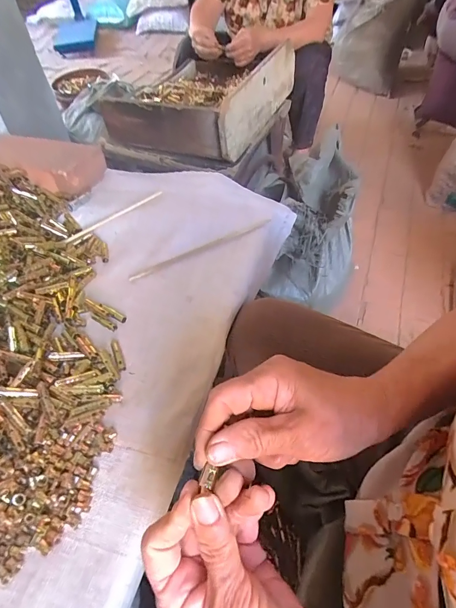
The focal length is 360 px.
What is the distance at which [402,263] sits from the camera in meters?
1.230

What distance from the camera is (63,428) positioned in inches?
14.00

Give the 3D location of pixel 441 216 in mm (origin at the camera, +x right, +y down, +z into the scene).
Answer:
(796, -325, 1325)

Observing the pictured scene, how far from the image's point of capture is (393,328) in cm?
110.6

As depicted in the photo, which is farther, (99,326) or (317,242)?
(317,242)

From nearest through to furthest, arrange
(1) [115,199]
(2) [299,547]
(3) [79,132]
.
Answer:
(2) [299,547], (1) [115,199], (3) [79,132]

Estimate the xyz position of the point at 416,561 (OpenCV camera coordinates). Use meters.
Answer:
(0.121, 0.165, 0.228)

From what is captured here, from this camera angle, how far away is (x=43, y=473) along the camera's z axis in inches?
13.03

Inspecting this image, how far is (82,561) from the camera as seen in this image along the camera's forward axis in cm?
29.0

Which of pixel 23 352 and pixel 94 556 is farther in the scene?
pixel 23 352

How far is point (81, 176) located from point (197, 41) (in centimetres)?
73.8

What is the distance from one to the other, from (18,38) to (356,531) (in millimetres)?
966

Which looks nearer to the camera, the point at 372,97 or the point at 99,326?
the point at 99,326

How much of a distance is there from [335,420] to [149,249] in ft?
1.228

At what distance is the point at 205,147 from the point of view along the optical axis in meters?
0.880

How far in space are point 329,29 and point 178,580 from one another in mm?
1573

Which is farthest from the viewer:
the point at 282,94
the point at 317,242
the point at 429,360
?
the point at 282,94

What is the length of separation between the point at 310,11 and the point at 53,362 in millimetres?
1320

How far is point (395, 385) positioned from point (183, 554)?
0.181 meters

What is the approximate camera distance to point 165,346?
1.334 feet

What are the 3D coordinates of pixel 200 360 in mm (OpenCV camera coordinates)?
(-30, 61, 387)

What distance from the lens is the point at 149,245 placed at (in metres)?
0.514

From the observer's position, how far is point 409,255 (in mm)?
1260
